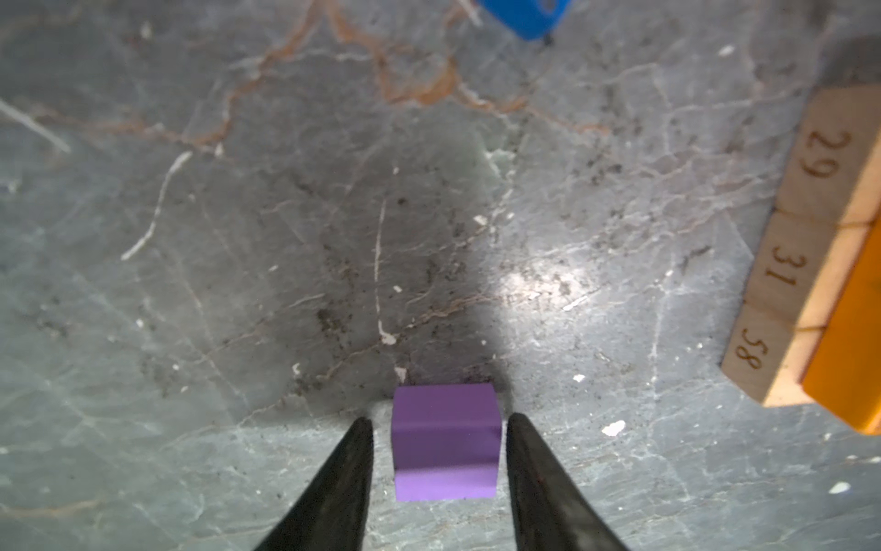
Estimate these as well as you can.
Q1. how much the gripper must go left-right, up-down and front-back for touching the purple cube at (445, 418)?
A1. right by 0.002 m; up by 0.015 m; back by 0.005 m

